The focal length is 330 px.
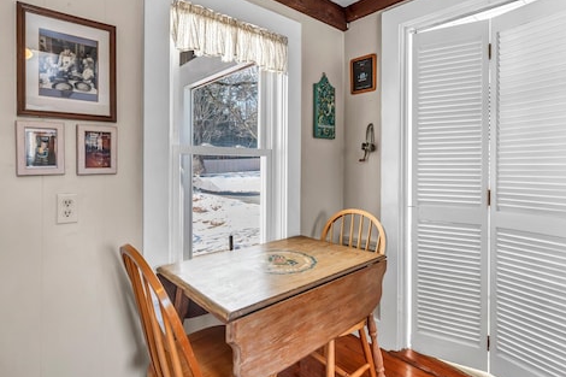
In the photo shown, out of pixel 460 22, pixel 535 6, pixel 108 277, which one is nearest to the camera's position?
pixel 108 277

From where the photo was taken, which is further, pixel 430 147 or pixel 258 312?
pixel 430 147

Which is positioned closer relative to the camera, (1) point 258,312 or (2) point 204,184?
(1) point 258,312

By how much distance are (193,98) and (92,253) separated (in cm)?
93

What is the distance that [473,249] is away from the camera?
2.08 metres

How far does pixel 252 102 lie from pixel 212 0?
631 millimetres

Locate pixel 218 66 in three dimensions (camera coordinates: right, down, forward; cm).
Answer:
(-39, -72, 188)

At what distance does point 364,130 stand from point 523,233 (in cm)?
113

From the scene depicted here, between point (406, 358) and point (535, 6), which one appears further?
point (406, 358)

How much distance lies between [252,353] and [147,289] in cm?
43

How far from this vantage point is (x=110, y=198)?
143cm

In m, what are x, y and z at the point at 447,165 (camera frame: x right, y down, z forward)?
(1.03, -0.15, 2.12)

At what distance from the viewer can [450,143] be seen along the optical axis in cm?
209

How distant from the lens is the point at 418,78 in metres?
2.17

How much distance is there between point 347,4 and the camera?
2.42m

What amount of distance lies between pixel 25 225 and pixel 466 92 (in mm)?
2359

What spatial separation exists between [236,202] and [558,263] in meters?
1.73

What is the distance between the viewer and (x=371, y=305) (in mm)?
1710

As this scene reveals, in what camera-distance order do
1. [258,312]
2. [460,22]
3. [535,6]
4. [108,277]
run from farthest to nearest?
[460,22] → [535,6] → [108,277] → [258,312]

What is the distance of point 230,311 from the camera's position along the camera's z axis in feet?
3.63

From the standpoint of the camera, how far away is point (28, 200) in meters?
1.23

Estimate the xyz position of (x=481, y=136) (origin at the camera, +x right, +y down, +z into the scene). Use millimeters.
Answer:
(1172, -314, 1986)

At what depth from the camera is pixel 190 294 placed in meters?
1.28
